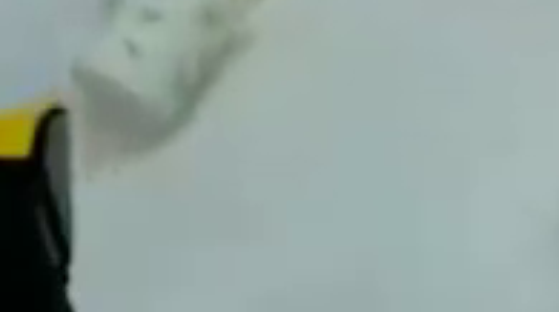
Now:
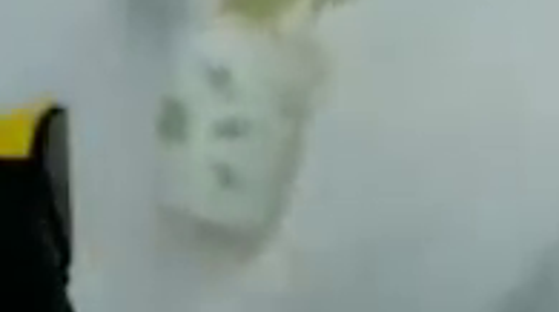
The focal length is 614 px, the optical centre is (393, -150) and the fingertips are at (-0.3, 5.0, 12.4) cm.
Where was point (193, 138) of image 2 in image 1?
[122, 20]
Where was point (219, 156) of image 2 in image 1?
[136, 35]
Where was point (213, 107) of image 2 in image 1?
out of view
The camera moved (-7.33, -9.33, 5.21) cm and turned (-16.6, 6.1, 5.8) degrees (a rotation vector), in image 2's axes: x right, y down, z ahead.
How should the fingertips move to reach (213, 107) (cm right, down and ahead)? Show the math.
In image 1: out of view, so can't triangulate
Depth by eye ≈ 21.4 cm
Right of the camera ≈ -6.9 cm
Down from the camera ≈ 9.9 cm
Offset = (right, down, depth) − fingertips = (-6.9, 9.9, 21.4) − (-0.3, 5.0, 12.4) = (-6.6, 4.9, 9.0) cm
Between the fingers? no
